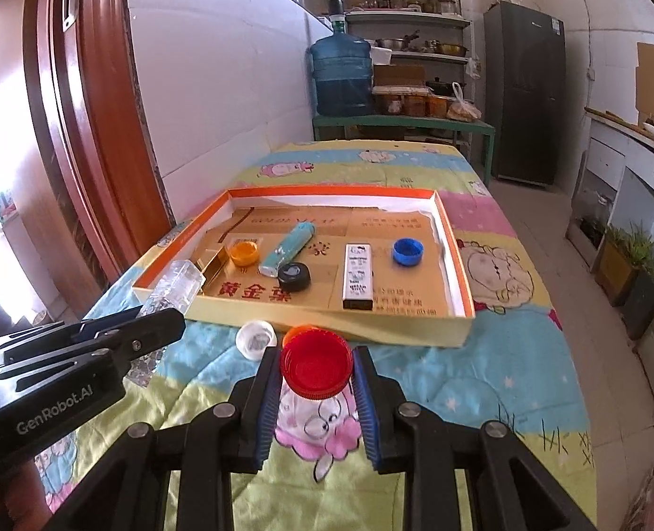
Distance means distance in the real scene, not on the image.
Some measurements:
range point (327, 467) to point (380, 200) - 325 mm
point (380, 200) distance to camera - 382 mm
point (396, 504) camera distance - 116 mm
